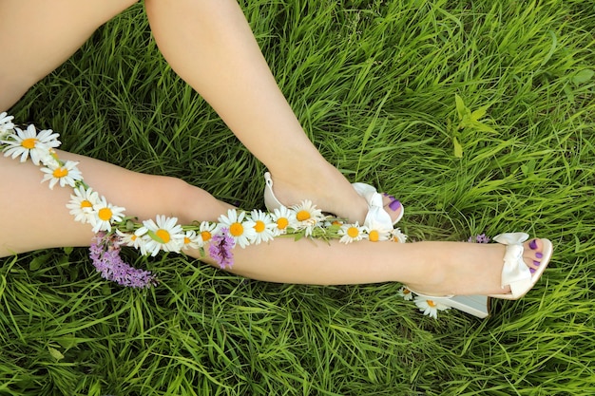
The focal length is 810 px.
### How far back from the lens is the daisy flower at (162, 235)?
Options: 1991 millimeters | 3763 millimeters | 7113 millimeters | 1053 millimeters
1053 millimeters

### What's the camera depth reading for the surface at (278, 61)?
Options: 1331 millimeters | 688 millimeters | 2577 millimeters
1331 millimeters

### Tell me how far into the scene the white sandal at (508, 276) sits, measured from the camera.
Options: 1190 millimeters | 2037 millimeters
1190 millimeters

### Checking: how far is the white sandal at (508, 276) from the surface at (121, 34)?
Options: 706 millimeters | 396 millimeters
706 millimeters

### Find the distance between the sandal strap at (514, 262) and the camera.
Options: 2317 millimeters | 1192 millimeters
1192 millimeters

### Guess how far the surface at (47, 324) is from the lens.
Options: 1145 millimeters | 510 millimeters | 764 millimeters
1145 millimeters

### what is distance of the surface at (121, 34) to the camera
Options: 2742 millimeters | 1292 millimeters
1292 millimeters

